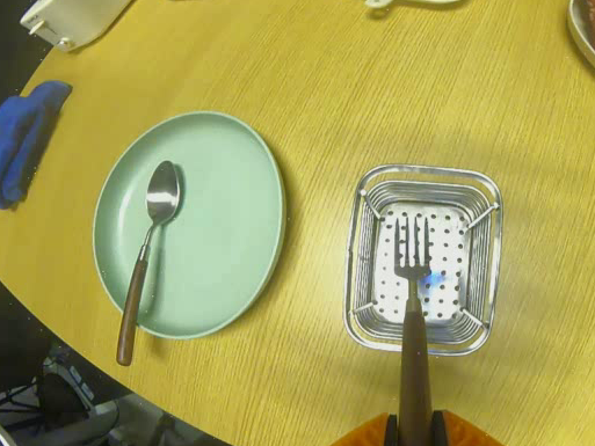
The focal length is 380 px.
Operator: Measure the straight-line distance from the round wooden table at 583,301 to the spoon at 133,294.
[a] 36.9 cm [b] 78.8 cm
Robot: [a] 36.9 cm
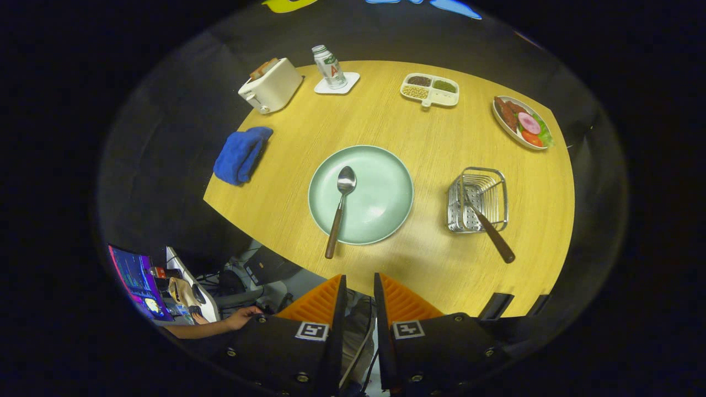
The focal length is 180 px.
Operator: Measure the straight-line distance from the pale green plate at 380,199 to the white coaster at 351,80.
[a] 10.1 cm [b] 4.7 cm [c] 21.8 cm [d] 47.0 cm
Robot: [d] 47.0 cm
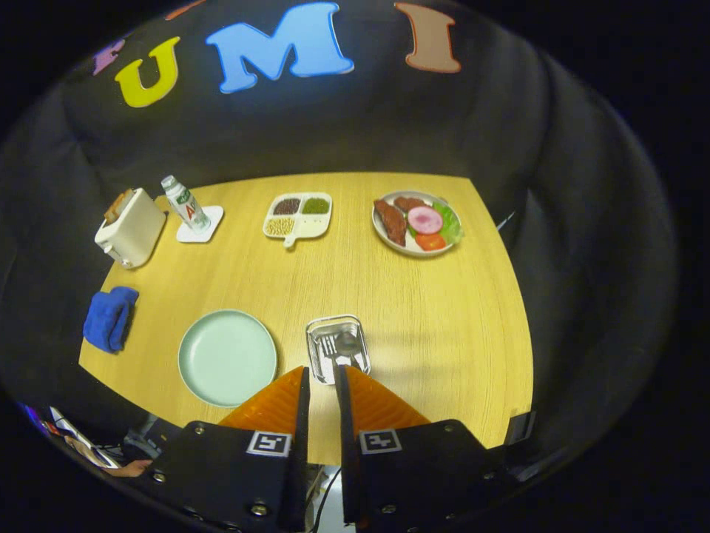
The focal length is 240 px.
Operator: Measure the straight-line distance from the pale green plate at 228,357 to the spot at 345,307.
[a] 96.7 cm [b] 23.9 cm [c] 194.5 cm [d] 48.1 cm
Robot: [b] 23.9 cm
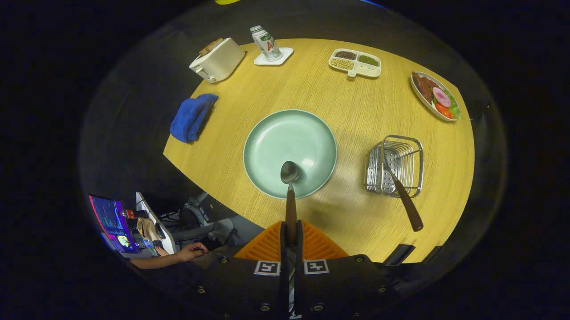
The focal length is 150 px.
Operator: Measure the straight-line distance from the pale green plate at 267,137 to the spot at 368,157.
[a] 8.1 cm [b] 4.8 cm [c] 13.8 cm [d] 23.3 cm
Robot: [d] 23.3 cm
